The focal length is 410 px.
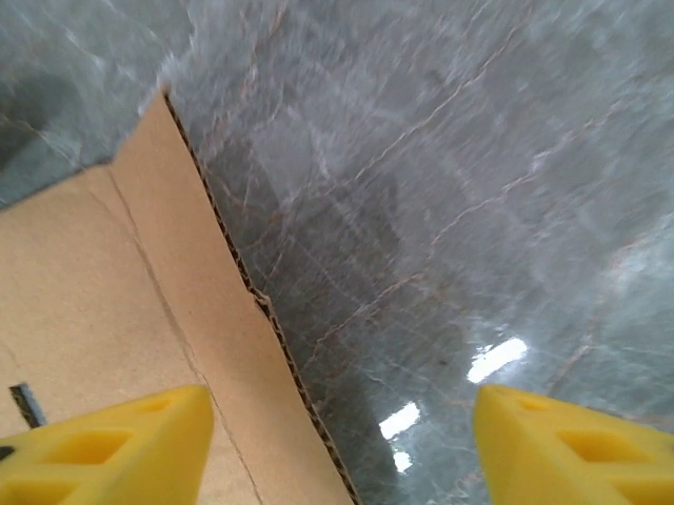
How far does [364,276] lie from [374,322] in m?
0.015

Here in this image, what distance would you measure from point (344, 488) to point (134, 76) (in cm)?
14.4

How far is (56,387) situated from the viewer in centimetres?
13.2

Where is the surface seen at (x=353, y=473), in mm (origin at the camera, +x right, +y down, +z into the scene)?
(4, 73, 132)

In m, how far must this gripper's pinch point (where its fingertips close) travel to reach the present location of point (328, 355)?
0.036

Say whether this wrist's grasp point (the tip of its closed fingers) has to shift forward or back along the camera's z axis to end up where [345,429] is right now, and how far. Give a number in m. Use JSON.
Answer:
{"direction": "forward", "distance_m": 0.038}

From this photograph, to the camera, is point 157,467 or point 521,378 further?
point 521,378

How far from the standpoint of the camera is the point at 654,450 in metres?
0.063

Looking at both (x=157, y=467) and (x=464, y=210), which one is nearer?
(x=157, y=467)

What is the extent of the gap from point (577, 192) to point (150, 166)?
0.128 m

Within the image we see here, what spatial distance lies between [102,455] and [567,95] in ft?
0.470

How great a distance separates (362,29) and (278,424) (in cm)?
12.3

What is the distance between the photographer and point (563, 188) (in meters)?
0.121

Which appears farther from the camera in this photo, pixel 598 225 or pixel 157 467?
pixel 598 225

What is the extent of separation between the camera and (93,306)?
0.129 meters

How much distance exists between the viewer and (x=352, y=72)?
12.0 centimetres

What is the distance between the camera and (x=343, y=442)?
131 millimetres

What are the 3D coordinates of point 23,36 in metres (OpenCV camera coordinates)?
(-0.094, -0.063, 0.121)

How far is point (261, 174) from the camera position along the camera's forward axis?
0.124 metres

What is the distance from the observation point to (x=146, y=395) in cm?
13.1

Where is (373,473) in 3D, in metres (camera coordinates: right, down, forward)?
(0.010, 0.073, 0.132)

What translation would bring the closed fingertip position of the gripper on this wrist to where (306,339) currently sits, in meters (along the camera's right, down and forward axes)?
(-0.011, -0.007, 0.035)

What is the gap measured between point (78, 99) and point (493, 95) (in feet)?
0.405

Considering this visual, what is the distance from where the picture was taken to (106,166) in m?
0.124

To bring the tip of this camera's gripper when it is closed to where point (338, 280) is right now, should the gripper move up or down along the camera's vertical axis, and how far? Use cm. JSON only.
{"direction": "up", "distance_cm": 2.6}
